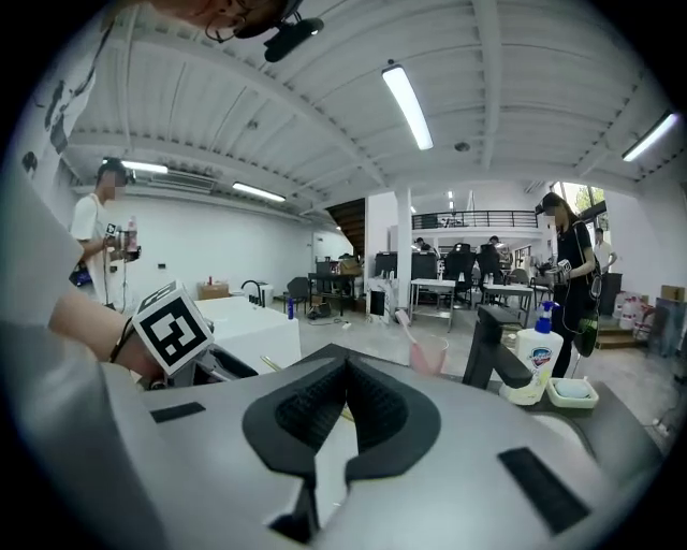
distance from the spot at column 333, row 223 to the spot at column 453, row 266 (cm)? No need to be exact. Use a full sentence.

The spot at column 333, row 223 and the spot at column 453, row 266 are 441 centimetres apart.

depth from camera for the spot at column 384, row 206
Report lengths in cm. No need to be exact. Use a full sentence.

The z-distance from the camera to the spot at column 384, row 206 is 457 centimetres.

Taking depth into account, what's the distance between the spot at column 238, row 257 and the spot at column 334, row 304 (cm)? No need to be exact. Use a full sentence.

Between the spot at column 238, row 257 and the spot at column 334, row 304, the distance is 320 centimetres.

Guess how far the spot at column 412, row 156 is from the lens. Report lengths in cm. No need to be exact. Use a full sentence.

The estimated depth of the spot at column 412, row 156 from the camera is 249 centimetres.

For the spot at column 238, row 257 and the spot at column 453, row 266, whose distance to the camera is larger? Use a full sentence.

Ranking the spot at column 238, row 257 and the spot at column 453, row 266 by depth, the farther comes out as the spot at column 238, row 257.

